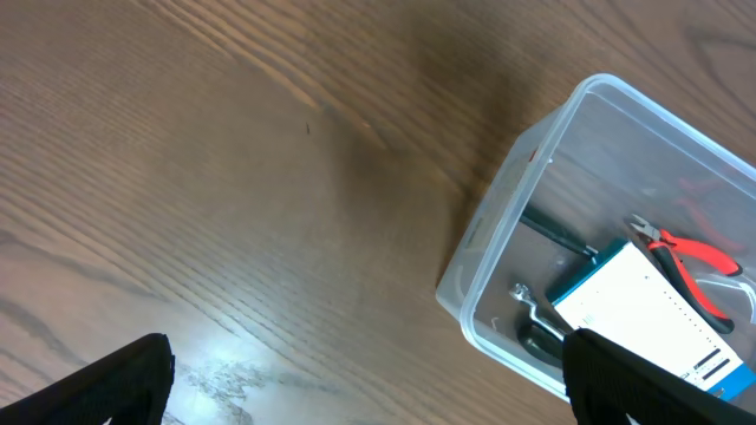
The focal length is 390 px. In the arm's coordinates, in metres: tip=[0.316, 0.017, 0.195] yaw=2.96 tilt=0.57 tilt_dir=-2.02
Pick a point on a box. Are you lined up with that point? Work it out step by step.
Box: pixel (610, 161)
Where the gripper would land: (335, 279)
Gap right in the image ≈ 0.243 m
Gap up in the image ≈ 0.104 m
Image right, in the arm's axes = (cos(yaw), sin(yaw)) = (cos(2.96), sin(2.96)) = (-0.984, 0.181)
Image up, in the arm's axes = (-sin(yaw), cos(yaw)) = (-0.181, -0.984)
Move = gap right × image right + gap up × image up = 0.243 × (-0.984, 0.181) + 0.104 × (-0.181, -0.984) = (-0.258, -0.058) m
Target = tip + move = (0.316, 0.017) + (-0.258, -0.058) = (0.058, -0.041) m
Distance to move = √((-0.258)² + (-0.058)²) = 0.264 m
Lined up (within 0.02 m)? 0.264 ≥ 0.02, so no
